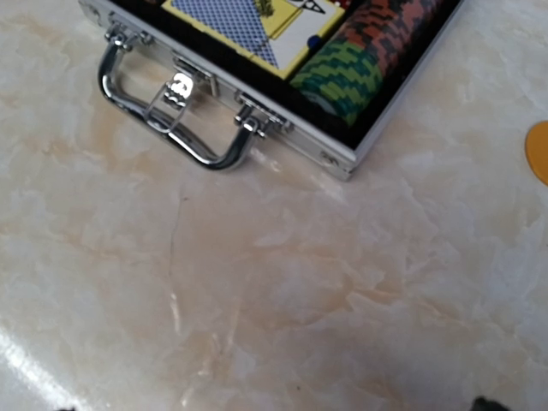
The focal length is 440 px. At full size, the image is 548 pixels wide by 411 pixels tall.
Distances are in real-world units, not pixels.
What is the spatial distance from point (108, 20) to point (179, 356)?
0.655 ft

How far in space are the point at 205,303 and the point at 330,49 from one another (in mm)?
146

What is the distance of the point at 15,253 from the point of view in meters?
0.220

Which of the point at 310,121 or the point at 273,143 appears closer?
the point at 310,121

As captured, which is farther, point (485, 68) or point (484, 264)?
point (485, 68)

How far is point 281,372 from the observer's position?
209 mm

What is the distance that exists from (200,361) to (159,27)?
180 millimetres

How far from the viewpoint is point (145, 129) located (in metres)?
0.245

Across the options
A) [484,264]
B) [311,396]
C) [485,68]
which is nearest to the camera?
[311,396]

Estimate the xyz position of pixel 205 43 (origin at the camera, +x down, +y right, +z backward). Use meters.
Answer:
(-0.088, -0.035, -0.228)

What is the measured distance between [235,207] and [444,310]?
0.411 feet

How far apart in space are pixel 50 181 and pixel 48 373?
0.106 metres

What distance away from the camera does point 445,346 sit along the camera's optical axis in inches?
8.48

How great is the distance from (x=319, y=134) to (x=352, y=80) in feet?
0.104

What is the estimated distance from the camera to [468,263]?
0.752 ft

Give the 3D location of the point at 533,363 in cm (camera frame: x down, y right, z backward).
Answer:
(8.8, 14.7, -21.4)

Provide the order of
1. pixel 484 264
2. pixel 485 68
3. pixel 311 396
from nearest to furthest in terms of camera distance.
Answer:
pixel 311 396
pixel 484 264
pixel 485 68

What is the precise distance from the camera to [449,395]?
20.8 centimetres

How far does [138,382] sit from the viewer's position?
20.5 centimetres

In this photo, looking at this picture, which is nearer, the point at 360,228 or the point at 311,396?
the point at 311,396

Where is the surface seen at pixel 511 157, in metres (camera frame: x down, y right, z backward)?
(-0.030, 0.150, -0.250)

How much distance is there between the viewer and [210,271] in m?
0.223

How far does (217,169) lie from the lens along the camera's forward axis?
228 millimetres
